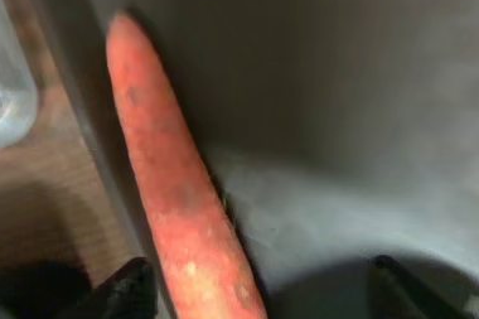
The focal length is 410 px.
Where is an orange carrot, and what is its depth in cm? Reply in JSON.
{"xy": [203, 260], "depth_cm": 13.2}
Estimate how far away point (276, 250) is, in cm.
15.3
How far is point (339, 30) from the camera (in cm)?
14.3
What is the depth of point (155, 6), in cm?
15.1
